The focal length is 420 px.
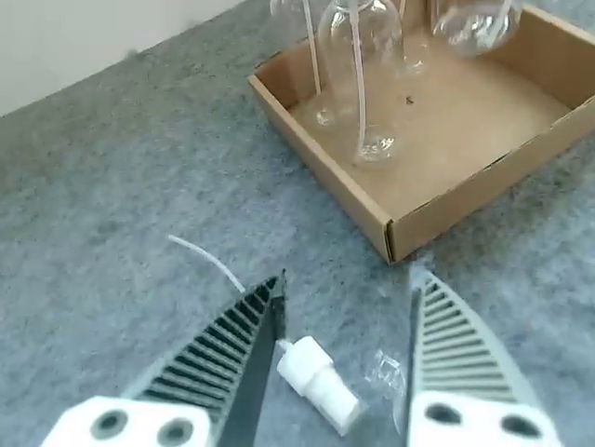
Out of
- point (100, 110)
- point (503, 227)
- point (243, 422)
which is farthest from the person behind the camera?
point (100, 110)

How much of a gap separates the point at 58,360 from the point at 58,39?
287 mm

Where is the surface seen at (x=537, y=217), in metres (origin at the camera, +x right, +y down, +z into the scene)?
(0.124, -0.003, 0.218)

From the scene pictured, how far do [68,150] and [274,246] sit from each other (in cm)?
21.8

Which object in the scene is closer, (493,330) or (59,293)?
(493,330)

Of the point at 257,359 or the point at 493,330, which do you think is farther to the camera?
the point at 493,330

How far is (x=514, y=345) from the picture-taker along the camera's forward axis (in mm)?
190

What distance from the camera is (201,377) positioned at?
0.090m

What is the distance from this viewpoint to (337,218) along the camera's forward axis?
249mm

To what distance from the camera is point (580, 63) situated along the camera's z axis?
226mm

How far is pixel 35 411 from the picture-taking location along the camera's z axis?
0.234 metres

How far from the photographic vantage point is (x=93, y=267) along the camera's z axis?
0.911ft

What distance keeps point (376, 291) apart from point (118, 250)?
0.173 m

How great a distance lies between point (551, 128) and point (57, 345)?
0.295 m

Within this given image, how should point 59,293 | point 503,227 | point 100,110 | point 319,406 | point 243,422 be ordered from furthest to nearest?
point 100,110, point 59,293, point 503,227, point 319,406, point 243,422

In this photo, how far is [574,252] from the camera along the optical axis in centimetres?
20.4

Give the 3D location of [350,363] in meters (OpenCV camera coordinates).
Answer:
(0.026, 0.068, 0.204)

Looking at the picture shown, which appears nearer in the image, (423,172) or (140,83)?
(423,172)

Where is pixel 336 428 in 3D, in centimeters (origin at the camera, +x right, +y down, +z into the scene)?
(1.7, 9.1, 18.7)

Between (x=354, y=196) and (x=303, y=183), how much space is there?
0.071 metres

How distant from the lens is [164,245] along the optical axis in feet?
0.893

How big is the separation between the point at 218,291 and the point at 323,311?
0.211 feet

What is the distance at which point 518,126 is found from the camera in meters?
0.249
